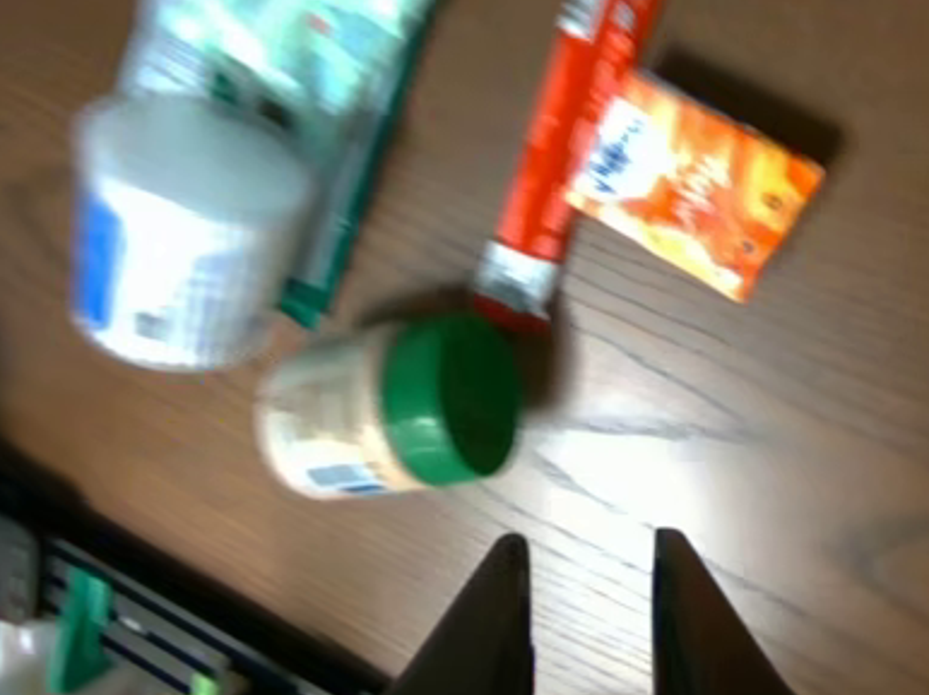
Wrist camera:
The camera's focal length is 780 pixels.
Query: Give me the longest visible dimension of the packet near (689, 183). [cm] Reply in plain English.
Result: I'd put the packet near (689, 183) at 7 cm.
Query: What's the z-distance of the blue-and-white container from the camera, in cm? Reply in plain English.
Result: 28 cm from the camera.
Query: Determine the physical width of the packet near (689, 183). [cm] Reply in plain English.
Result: 5 cm
